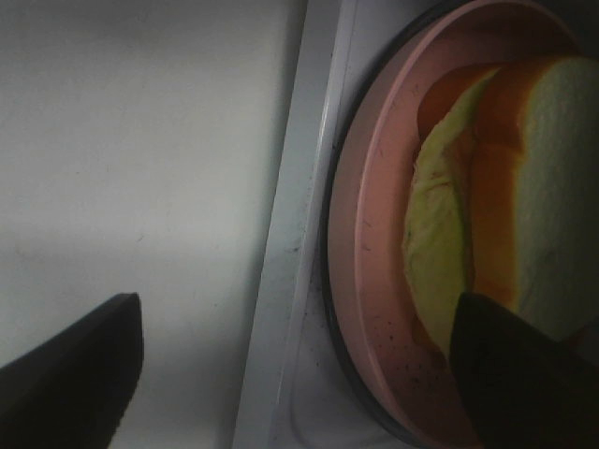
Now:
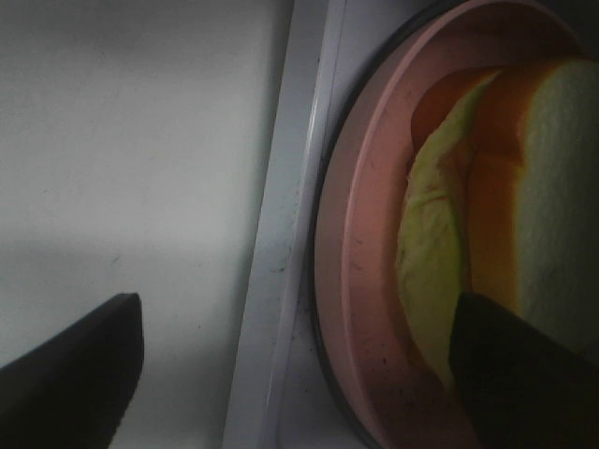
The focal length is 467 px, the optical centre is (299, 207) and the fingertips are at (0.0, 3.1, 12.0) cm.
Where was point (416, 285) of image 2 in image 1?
[422, 265]
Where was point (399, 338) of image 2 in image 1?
[405, 315]
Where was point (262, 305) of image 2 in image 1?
[276, 284]
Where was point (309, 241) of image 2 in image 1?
[322, 223]
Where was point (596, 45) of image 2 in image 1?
[594, 45]
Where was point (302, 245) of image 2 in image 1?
[315, 227]
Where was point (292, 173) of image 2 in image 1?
[306, 159]
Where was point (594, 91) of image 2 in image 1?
[590, 86]
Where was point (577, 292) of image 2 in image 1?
[573, 273]
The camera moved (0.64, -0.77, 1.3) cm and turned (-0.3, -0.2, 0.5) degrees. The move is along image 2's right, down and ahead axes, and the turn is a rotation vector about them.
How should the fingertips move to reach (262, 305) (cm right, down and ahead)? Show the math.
In image 1: (276, 284)
Lens distortion: small
Without the rotation = (276, 284) rotated by (0.3, 0.2, -0.5) degrees = (278, 282)
Disparity in y = 282 - 305 = -23 px
Pixels from centre = 282 - 207 = 75 px
Depth = (focal length * move down - pixels from centre * move ahead) / disparity = (467 * (-0.77) - 75 * 1.3) / (-23) = (-359.59 - 97.5) / (-23) = -457.09 / (-23) = 19.9 cm
Right of the camera = (x - centre x) * depth / focal length = (262 - 299) * 19.9 / 467 = -1.6 cm
Down from the camera = (y - centre y) * depth / focal length = (305 - 207) * 19.9 / 467 = 4.2 cm
Offset = (right, down, depth) - fingertips = (-1.6, 4.2, 19.9) - (0.0, 3.1, 12.0) = (-1.6, 1.1, 7.9) cm
Would closing now pinch that exact spot? no
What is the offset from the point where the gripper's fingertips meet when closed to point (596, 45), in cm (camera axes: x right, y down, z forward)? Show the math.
In image 1: (594, 45)
Lens distortion: small
Without the rotation = (594, 45) rotated by (0.3, 0.2, -0.5) degrees = (595, 39)
Disparity in y = 39 - 45 = -6 px, too small to triangulate
Depth by eye ~ 26.3 cm
Right of the camera = (x - centre x) * depth / focal length = (596 - 299) * 26.3 / 467 = 16.7 cm
Down from the camera = (y - centre y) * depth / focal length = (45 - 207) * 26.3 / 467 = -9.1 cm
Offset = (right, down, depth) - fingertips = (16.7, -9.1, 26.3) - (0.0, 3.1, 12.0) = (16.7, -12.2, 14.3) cm
Would closing now pinch that exact spot? no
